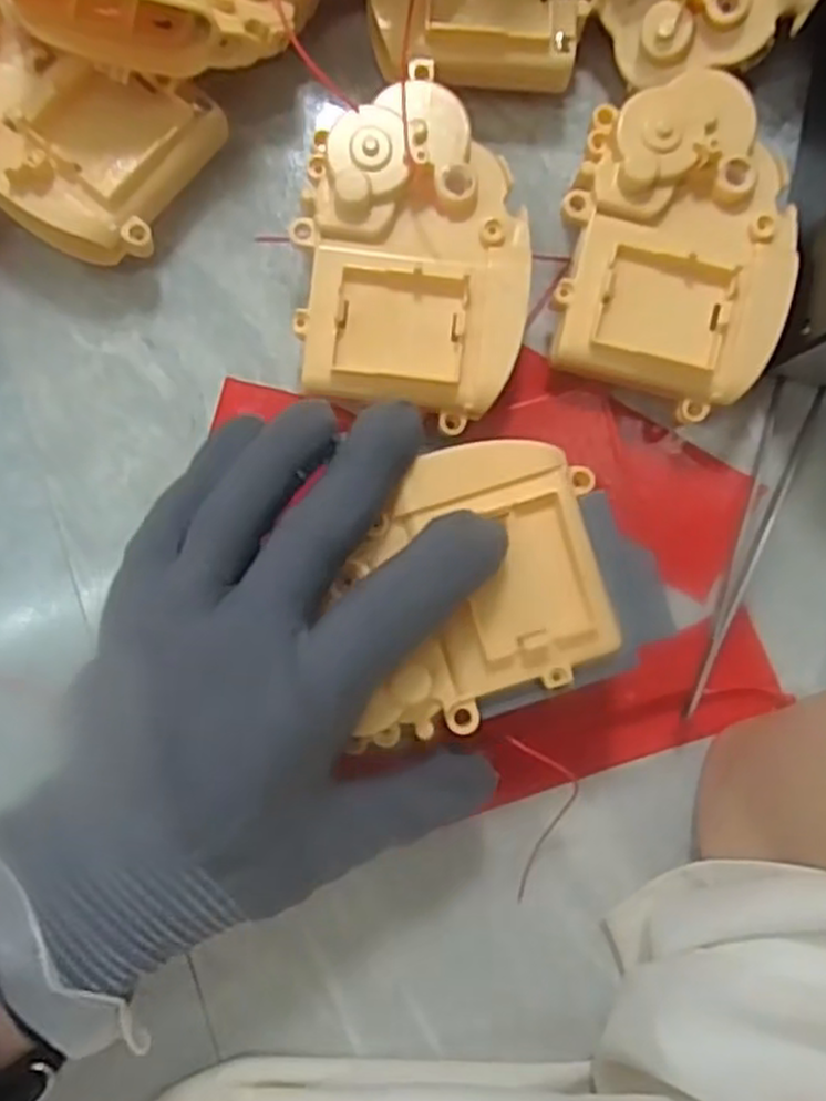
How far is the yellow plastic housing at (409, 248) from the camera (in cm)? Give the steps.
Edge pixels: (427, 60), (427, 411)
Actual span: about 11.4 cm
Span in pixels = 411 - 60 = 351 px
Focal length: about 850 px
Distance from the camera = focal length * actual span / span in pixels = 850 * 11.4 / 351 = 27.6 cm
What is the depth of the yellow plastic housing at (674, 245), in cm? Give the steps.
Edge pixels: (692, 68), (692, 424)
Actual span: about 11.7 cm
Span in pixels = 424 - 68 = 356 px
Distance from the camera = focal length * actual span / span in pixels = 850 * 11.7 / 356 = 27.9 cm
